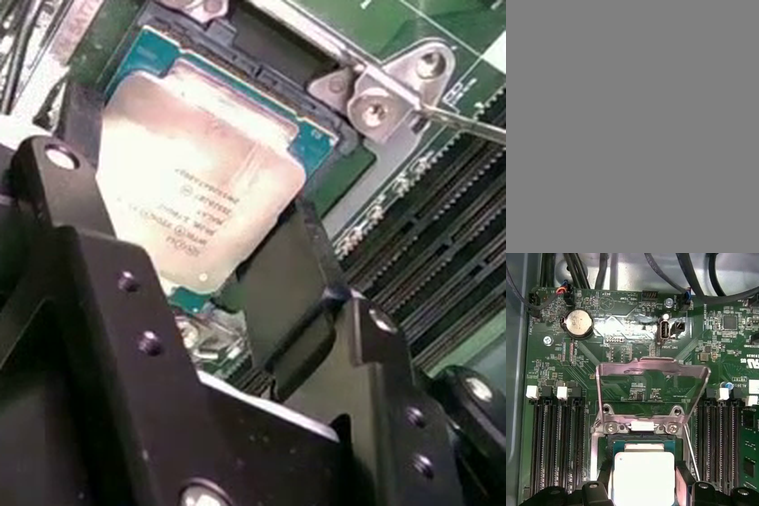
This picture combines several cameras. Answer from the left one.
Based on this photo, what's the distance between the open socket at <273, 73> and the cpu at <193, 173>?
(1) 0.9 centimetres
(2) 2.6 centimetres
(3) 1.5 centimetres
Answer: (2) 2.6 centimetres
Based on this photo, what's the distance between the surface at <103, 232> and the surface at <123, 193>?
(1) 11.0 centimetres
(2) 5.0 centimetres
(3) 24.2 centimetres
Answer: (2) 5.0 centimetres
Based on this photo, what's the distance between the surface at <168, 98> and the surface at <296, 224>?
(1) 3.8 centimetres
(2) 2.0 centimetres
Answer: (1) 3.8 centimetres
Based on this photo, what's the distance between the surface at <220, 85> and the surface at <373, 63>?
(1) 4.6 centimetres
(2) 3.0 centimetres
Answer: (2) 3.0 centimetres
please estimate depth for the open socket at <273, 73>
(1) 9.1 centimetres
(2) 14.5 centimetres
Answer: (2) 14.5 centimetres
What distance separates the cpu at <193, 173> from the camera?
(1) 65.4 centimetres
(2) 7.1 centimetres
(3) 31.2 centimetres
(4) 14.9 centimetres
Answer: (4) 14.9 centimetres
